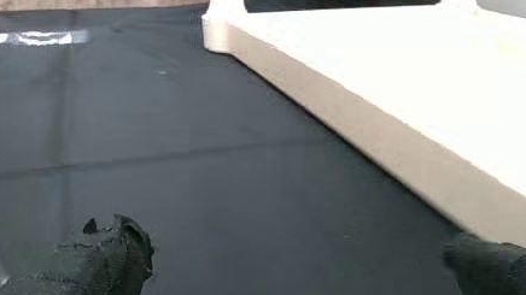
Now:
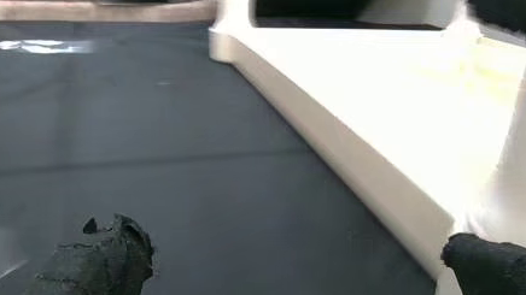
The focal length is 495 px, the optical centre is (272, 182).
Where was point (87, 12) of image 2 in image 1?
[84, 0]
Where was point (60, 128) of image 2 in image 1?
[58, 124]
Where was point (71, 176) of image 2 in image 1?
[69, 175]
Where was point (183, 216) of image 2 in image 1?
[185, 214]
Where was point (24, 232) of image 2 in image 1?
[21, 238]
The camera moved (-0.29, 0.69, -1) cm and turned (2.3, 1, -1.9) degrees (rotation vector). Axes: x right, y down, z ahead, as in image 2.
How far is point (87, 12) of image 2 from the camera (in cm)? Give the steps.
Match in image 1: (84, 0)
Lens distortion: small
Corrected for the turn = (84, 0) rotated by (-2.3, -1, 1.9) degrees = (83, 15)
Disparity in x = 83 - 87 = -4 px, too small to triangulate
Estimated depth ≈ 95.7 cm
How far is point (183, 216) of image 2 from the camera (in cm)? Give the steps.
Match in image 1: (185, 214)
Lens distortion: small
Corrected for the turn = (185, 214) rotated by (-2.3, -1, 1.9) degrees = (174, 231)
Disparity in y = 231 - 216 = 15 px
Pixels from centre = 231 - 182 = 49 px
Depth = (focal length × move down - pixels from centre × move ahead) / disparity = (495 × 0.69 - 49 × (-1)) / 15 = (341.55 - (-49)) / 15 = 390.55 / 15 = 26.0 cm
